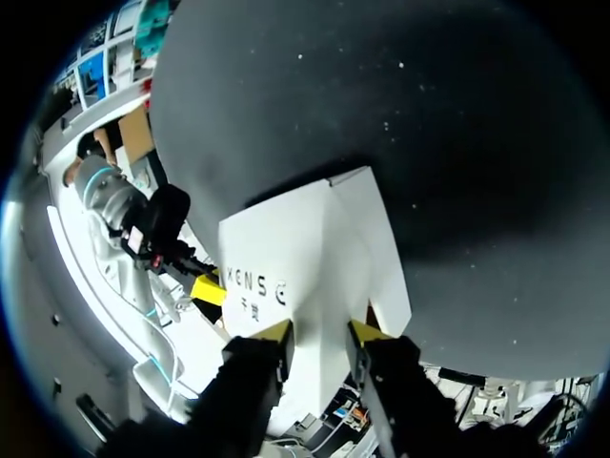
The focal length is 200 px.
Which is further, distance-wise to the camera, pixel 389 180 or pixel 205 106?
pixel 205 106

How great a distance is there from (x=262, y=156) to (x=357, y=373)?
18.9 centimetres

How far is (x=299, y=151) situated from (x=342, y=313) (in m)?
0.121

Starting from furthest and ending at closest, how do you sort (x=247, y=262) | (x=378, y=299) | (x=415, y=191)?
(x=247, y=262)
(x=378, y=299)
(x=415, y=191)

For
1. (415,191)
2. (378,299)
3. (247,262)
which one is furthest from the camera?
(247,262)

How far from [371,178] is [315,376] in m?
0.128

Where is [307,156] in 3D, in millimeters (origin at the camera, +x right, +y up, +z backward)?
(-9, 67, -143)

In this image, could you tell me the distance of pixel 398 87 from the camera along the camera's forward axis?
74mm

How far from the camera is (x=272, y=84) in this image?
11.7 cm

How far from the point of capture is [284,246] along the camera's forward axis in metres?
0.125

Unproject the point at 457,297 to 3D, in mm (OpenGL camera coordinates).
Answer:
(107, -40, -124)

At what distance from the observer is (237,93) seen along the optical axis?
14.1 cm

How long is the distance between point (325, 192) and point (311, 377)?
113 mm

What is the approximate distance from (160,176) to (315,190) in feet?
4.316

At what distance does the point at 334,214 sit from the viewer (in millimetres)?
103

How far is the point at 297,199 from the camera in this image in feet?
0.377

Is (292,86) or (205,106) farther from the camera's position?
(205,106)

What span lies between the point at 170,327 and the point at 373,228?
3.542m

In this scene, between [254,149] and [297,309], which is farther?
[254,149]

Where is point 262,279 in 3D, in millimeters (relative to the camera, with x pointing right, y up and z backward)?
(-43, -26, -147)

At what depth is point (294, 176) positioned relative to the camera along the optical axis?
0.538 feet

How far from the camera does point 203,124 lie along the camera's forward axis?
0.209 meters

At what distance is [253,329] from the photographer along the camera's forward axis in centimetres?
16.3
